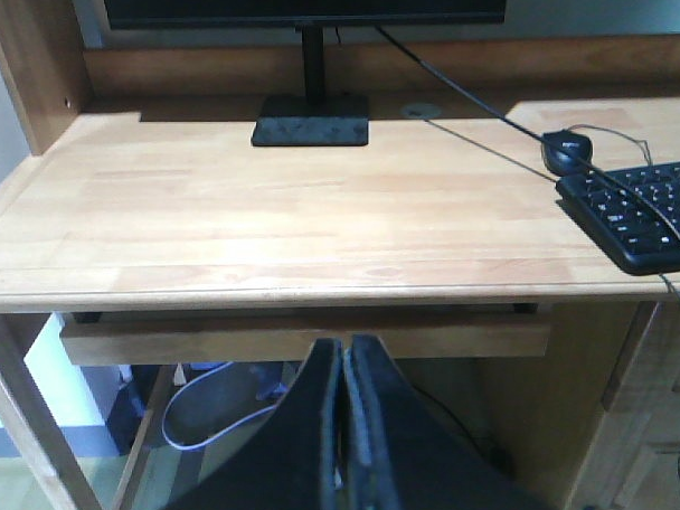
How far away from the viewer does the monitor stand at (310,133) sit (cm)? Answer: 82.0cm
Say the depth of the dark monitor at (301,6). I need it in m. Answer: 0.733m
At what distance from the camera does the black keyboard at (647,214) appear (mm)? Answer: 584mm
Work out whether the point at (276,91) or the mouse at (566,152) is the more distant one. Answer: The point at (276,91)
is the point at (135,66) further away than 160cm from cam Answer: No
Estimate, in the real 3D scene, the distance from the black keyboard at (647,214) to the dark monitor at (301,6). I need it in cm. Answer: 49.6cm
